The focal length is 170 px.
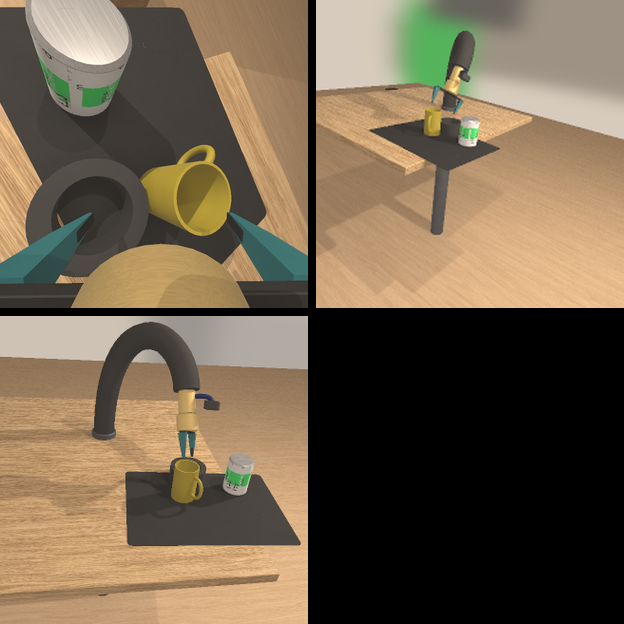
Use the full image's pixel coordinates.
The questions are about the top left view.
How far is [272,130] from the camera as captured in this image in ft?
6.196

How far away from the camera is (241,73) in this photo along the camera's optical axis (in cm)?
179.3

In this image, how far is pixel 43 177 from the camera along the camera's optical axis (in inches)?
7.95

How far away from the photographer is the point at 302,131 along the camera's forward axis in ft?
7.071

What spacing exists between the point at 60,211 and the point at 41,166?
5.6 centimetres

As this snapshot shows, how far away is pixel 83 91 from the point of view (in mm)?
160

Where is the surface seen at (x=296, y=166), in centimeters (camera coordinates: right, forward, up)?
(177.7, 199.5, -15.2)

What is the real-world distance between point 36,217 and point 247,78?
2.216m

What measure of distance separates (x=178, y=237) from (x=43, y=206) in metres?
0.188

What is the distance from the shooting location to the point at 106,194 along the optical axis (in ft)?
0.740

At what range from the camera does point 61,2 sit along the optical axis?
12.6 cm

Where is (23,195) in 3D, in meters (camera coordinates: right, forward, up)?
(-0.141, 0.193, -0.045)

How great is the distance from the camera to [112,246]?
176 millimetres

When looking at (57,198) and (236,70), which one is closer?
(57,198)

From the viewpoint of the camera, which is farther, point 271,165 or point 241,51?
point 241,51

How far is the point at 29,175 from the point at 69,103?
3.57 inches

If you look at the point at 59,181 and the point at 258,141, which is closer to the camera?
the point at 59,181
